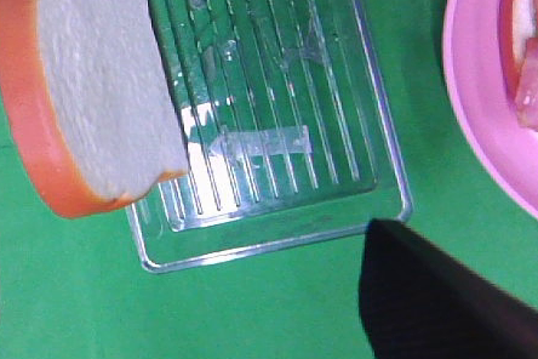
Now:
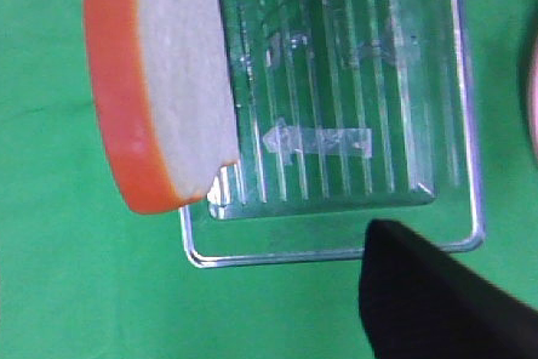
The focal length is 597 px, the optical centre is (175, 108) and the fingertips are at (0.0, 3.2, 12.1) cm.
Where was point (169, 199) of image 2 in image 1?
[86, 198]
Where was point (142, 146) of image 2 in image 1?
[52, 150]
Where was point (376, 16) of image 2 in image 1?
[298, 20]
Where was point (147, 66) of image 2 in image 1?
[49, 77]
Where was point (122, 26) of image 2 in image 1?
[23, 44]
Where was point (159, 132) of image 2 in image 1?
[66, 136]
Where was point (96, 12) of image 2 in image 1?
[0, 35]
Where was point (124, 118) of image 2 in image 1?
[33, 127]
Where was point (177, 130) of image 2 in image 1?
[91, 135]
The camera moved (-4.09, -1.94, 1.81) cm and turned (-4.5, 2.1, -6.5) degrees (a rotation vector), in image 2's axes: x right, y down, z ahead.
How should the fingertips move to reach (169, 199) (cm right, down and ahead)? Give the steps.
Match in image 1: (86, 198)
Lens distortion: small
With the camera's turn undone = (86, 198) rotated by (4.5, -2.1, 6.5) degrees = (57, 139)
Disparity in x = 57 - 169 = -112 px
Pixels from centre = 57 - 175 = -118 px
Depth = (focal length * move right - pixels from centre * move ahead) / disparity = (597 * (-4.09) - (-118) * 1.81) / (-112) = (-2441.73 - (-213.58)) / (-112) = -2228.15 / (-112) = 19.9 cm
Right of the camera = (x - centre x) * depth / focal length = (169 - 175) * 19.9 / 597 = -0.2 cm
Down from the camera = (y - centre y) * depth / focal length = (199 - 108) * 19.9 / 597 = 3.0 cm
From the fingertips = (right, down, depth) - fingertips = (-0.2, 3.0, 19.9) - (0.0, 3.2, 12.1) = (-0.2, -0.2, 7.8) cm
Between the fingers? no
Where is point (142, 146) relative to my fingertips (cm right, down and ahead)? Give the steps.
Match in image 1: (52, 150)
Lens distortion: small
With the camera's turn undone = (52, 150) rotated by (4.5, -2.1, 6.5) degrees = (28, 88)
Disparity in x = 28 - 142 = -114 px
Pixels from centre = 28 - 175 = -147 px
Depth = (focal length * move right - pixels from centre * move ahead) / disparity = (597 * (-4.09) - (-147) * 1.81) / (-114) = (-2441.73 - (-266.07)) / (-114) = -2175.66 / (-114) = 19.1 cm
Right of the camera = (x - centre x) * depth / focal length = (142 - 175) * 19.1 / 597 = -1.1 cm
Down from the camera = (y - centre y) * depth / focal length = (146 - 108) * 19.1 / 597 = 1.2 cm
From the fingertips = (right, down, depth) - fingertips = (-1.1, 1.2, 19.1) - (0.0, 3.2, 12.1) = (-1.1, -2.0, 7.0) cm
Between the fingers? no
